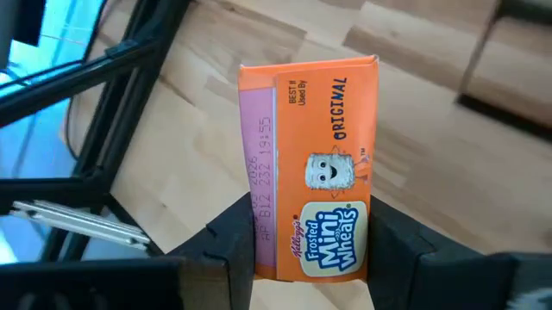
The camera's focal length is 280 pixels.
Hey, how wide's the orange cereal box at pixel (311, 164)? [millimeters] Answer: 37 mm.
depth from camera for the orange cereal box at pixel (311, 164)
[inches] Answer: 3.2 in.
